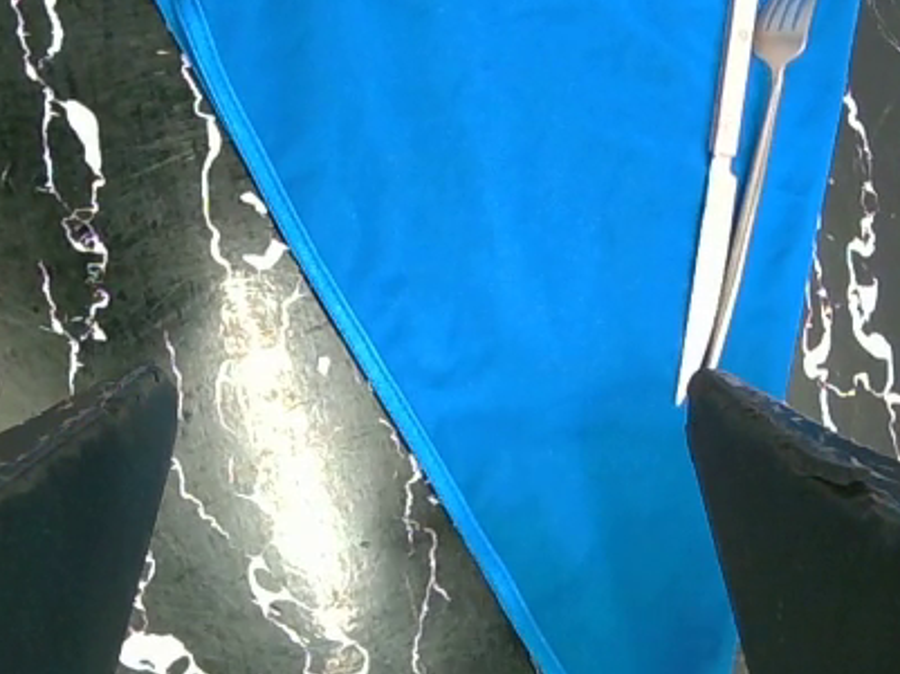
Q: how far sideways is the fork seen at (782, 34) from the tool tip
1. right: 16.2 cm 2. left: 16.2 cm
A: 1
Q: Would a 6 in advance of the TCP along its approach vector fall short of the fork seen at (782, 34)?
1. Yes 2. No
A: 1
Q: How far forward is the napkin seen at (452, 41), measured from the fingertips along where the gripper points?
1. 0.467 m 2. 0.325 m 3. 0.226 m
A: 3
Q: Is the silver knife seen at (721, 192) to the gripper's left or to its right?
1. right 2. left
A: 1
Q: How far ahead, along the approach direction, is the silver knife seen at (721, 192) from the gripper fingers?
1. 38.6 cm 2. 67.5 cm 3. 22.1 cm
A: 3
